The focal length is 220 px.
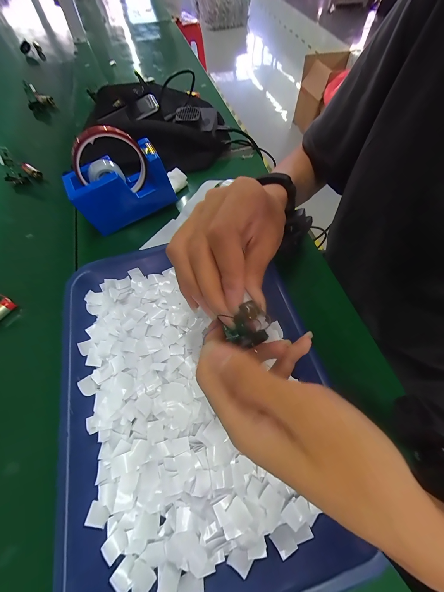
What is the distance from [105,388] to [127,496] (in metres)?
0.095

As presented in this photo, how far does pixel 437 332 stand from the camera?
0.668 ft

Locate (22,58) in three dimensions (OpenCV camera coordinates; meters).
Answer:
(-0.602, -0.717, 0.661)

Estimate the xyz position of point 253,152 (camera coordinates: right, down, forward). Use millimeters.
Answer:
(61, -281, 429)

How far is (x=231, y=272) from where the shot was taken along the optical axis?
0.131 m

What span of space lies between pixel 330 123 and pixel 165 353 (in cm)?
33.9

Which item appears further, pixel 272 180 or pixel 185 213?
pixel 185 213

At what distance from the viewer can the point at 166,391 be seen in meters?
0.220

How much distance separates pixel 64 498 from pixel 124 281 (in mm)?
214

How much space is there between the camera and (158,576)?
17.3cm

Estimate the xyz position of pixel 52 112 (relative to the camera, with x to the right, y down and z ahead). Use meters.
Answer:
(-0.392, -0.424, 0.506)

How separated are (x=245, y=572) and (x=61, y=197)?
0.611 m

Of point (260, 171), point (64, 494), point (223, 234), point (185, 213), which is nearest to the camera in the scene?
point (223, 234)

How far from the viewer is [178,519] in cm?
18.5

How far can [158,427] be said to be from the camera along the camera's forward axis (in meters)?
0.208

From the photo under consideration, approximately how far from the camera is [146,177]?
31.8cm

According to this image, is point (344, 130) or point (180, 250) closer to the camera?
point (180, 250)

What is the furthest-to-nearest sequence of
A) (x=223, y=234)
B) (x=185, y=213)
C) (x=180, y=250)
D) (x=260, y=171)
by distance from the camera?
(x=260, y=171) > (x=185, y=213) > (x=180, y=250) > (x=223, y=234)

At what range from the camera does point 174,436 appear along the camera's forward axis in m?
0.203

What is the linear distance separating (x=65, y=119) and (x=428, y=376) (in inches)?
33.34

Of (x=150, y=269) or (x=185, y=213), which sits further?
(x=185, y=213)

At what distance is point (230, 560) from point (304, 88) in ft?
8.613

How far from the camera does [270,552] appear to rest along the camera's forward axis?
173mm
